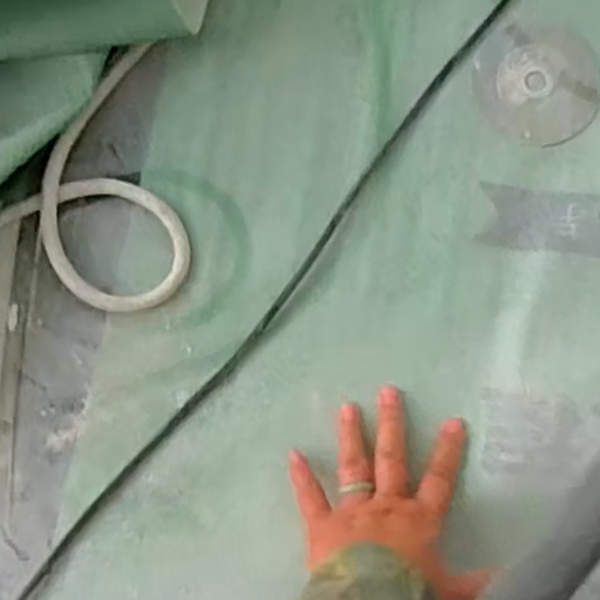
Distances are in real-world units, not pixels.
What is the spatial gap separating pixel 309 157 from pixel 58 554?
34.2 centimetres

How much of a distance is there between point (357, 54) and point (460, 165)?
12.0 centimetres

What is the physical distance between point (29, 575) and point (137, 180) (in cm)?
29.5

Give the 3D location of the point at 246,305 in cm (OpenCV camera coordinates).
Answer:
(-4.0, 0.4, 59.5)

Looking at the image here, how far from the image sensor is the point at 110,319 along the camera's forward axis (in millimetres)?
597

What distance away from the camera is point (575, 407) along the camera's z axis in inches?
22.27

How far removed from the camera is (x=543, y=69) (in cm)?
60.7

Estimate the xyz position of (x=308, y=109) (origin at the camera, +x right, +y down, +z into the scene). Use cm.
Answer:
(0.6, -14.8, 60.8)

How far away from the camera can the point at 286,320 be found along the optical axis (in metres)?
0.59

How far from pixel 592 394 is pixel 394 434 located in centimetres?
14.7

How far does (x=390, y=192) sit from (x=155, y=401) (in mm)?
236

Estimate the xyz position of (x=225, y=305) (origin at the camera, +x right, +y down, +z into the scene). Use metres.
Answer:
(-0.055, 0.004, 0.595)

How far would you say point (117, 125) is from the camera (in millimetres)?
612

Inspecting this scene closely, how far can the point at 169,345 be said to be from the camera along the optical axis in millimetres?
596

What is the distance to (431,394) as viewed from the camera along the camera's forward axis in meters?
0.58

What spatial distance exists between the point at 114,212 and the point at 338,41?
0.22 metres

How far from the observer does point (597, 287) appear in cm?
57.3

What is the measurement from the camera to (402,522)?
516 mm
